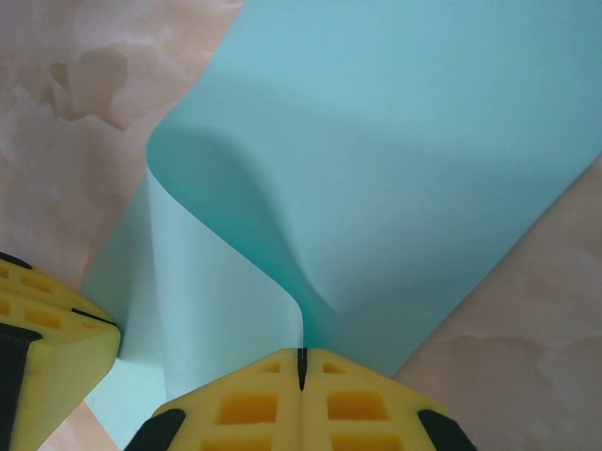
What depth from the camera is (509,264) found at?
81 mm

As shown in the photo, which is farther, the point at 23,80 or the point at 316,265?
the point at 23,80

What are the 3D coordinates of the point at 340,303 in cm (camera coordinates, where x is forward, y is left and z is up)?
(9.6, -1.0, -1.9)

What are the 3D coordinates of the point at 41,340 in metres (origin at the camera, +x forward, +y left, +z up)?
(0.090, 0.064, -0.027)

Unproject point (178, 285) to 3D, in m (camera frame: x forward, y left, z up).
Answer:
(0.112, 0.037, -0.017)

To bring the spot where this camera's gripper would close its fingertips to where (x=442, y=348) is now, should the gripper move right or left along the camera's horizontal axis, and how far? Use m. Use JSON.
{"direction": "right", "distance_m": 0.033}

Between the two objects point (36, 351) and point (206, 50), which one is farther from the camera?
point (206, 50)

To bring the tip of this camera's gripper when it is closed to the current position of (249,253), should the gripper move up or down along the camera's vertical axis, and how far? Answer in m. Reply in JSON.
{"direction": "up", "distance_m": 0.029}

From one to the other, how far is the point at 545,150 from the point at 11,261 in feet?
0.516

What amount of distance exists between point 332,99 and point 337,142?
0.45 inches

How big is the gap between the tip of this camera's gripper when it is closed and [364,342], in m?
0.017

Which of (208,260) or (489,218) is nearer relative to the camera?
(489,218)

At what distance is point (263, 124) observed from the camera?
10.4cm

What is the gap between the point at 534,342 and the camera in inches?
3.13

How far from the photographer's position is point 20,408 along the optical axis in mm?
90

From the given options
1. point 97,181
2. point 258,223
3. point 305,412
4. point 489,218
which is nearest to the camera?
point 305,412

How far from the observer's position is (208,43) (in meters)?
0.111

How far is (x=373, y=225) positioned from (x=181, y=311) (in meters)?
0.064

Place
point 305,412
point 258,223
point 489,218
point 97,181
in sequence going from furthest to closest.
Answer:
point 97,181, point 258,223, point 489,218, point 305,412

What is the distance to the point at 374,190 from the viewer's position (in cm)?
9.2

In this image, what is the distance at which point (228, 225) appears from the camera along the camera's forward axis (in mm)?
109

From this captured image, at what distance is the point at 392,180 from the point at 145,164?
3.16 inches

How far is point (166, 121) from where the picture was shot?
4.63 inches

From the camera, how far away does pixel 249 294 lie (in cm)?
10.5

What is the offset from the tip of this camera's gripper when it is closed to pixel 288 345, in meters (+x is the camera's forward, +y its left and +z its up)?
(0.007, 0.004, 0.004)

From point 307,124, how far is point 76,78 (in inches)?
3.72

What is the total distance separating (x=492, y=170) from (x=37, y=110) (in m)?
0.161
